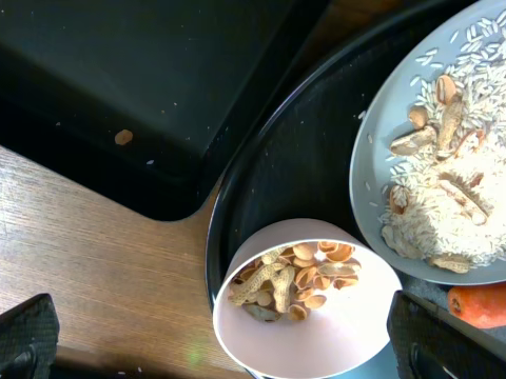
Operator: how far the shallow black tray at pixel (x=286, y=177) from gripper fingers
Answer in cm.
Robot: 14.7 cm
Operator: What about the bowl at pixel (x=319, y=346), within 50 cm of the jaw tips? Answer yes or no.
Robot: yes
